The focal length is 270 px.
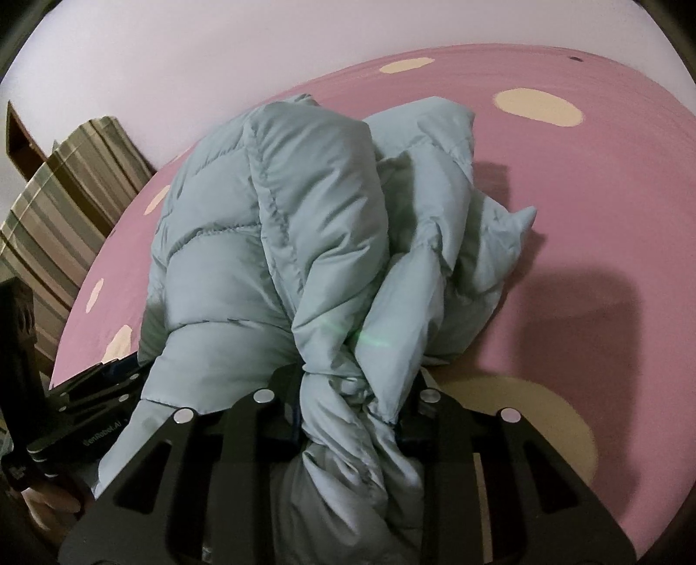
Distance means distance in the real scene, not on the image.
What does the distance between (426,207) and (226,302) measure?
0.288 feet

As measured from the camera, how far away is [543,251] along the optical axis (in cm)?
11.1

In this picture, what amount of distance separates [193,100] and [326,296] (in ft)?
3.107

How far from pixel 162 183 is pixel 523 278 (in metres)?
0.841

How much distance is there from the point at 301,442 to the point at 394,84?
42.7 centimetres

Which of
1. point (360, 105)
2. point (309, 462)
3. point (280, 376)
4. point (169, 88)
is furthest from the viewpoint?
point (169, 88)

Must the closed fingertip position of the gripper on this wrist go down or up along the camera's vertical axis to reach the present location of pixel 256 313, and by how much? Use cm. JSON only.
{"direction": "up", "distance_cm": 2.5}

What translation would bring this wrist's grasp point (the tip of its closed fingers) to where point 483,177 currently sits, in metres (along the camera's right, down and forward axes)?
(0.090, -0.109, 0.024)

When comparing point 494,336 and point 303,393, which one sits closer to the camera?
point 303,393

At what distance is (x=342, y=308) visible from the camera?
0.087 meters

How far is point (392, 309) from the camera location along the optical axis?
82 mm

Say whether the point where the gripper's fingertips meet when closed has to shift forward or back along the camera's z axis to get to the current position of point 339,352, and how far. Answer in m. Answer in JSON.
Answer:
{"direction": "back", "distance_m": 0.046}

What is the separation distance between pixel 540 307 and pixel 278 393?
4.47 inches

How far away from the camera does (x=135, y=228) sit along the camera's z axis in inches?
19.23

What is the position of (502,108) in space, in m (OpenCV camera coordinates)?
(0.155, -0.177, 0.192)

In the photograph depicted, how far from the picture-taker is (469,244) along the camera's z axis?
0.104 metres

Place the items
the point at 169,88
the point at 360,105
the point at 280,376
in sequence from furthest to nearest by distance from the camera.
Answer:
the point at 169,88, the point at 360,105, the point at 280,376

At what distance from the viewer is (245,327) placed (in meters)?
0.102

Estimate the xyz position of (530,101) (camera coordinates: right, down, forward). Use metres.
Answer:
(0.195, -0.194, 0.184)

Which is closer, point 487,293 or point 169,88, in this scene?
point 487,293

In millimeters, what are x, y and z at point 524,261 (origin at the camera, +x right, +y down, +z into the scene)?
(89, -12, 114)

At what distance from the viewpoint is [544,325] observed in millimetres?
94

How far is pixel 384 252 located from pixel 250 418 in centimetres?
6.9

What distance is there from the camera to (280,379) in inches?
3.37

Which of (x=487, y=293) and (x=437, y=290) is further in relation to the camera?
(x=487, y=293)

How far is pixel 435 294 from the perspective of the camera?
82 millimetres

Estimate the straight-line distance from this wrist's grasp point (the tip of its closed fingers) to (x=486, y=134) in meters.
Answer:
0.205
